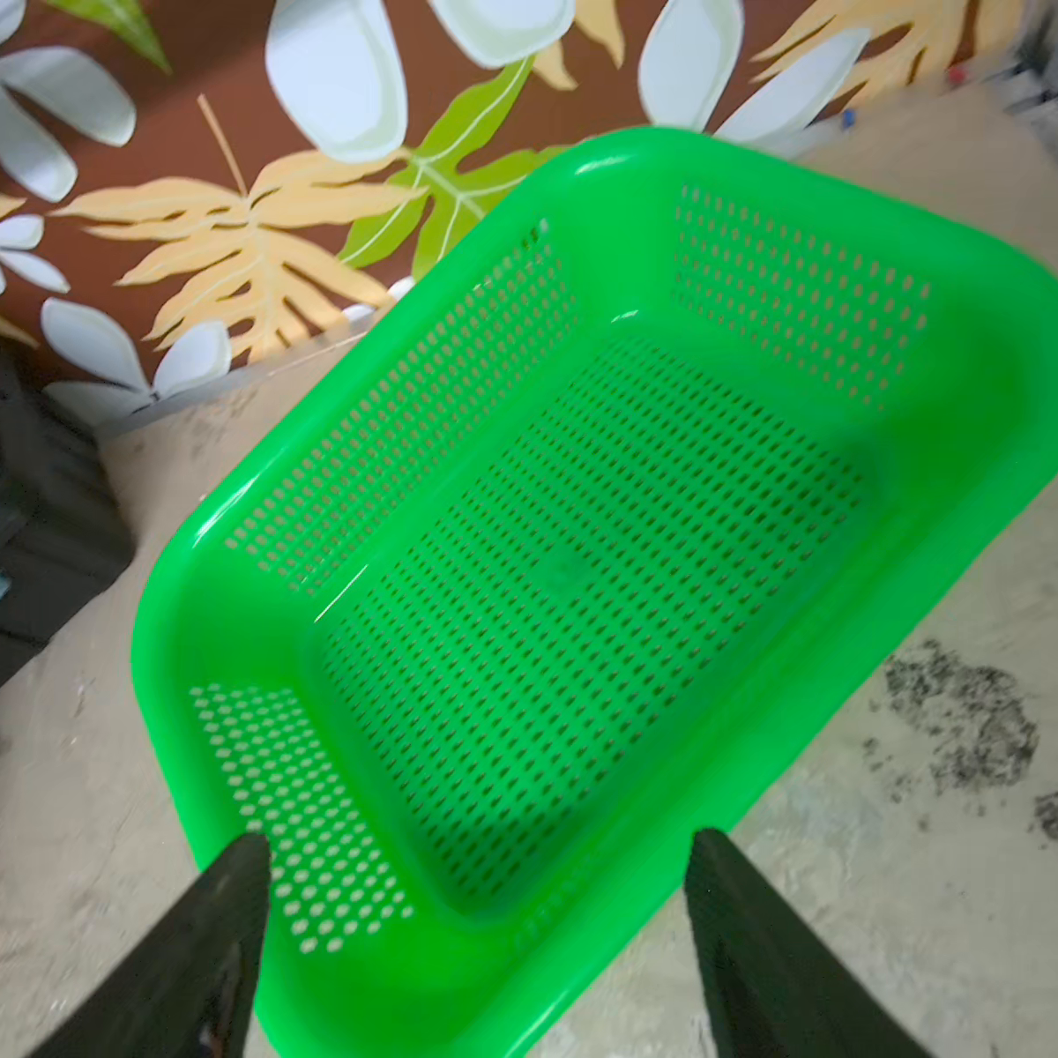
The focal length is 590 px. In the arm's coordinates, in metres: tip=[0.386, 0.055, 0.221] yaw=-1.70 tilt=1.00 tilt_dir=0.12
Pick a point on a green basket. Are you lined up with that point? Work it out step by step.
Green basket: at (539, 589)
Spot straight below the gripper: (605, 869)
Offset right in the picture ~ -0.040 m
Offset up in the picture ~ 0.128 m
Picture right, in the arm's axes = (cos(yaw), sin(yaw)) = (cos(-1.70), sin(-1.70)) = (-0.129, -0.992)
Picture up, in the arm's axes = (-sin(yaw), cos(yaw)) = (0.992, -0.129)
Move = offset right * picture right + offset up * picture up = -0.040 * (-0.129, -0.992) + 0.128 * (0.992, -0.129) = (0.132, 0.023) m
Target = tip + move = (0.386, 0.055) + (0.132, 0.023) = (0.518, 0.078) m
Distance to move = sqrt(0.132**2 + 0.023**2) = 0.134 m
Lined up (within 0.02 m)? 0.134 >= 0.02, so no
